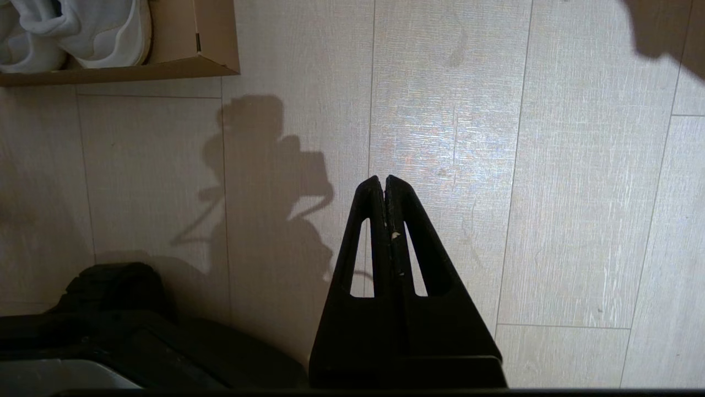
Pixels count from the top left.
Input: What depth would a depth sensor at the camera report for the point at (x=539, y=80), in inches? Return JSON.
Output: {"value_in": 18.5}
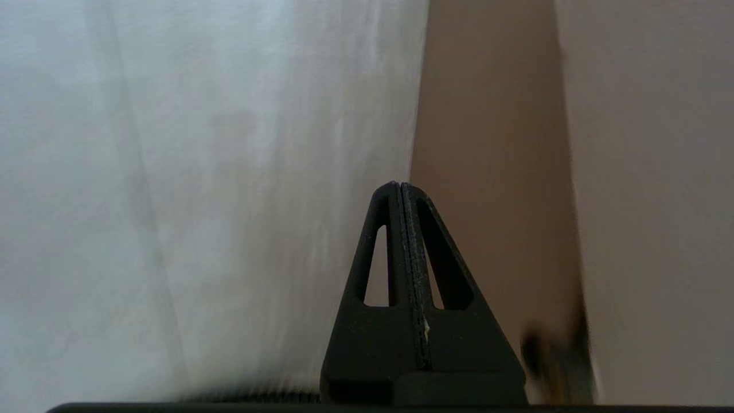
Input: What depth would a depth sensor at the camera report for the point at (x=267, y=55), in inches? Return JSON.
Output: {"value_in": 6.9}
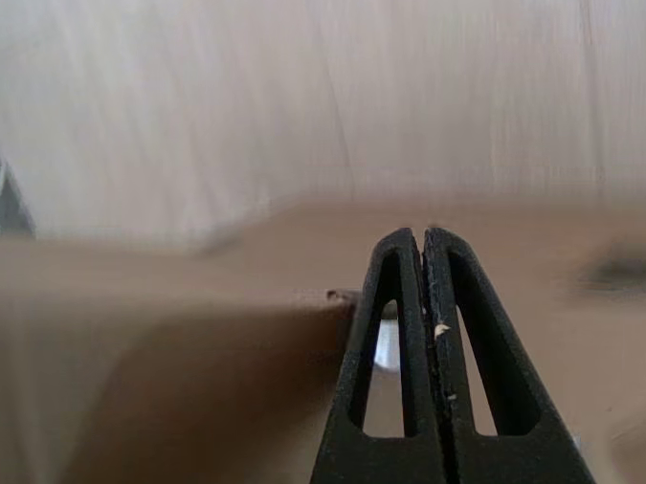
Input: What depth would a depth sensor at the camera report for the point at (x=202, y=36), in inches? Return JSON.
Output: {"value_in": 20.8}
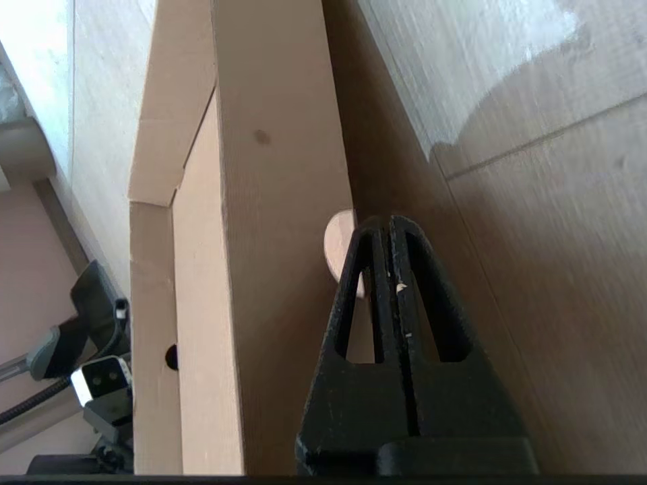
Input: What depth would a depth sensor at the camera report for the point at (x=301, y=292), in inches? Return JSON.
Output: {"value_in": 5.2}
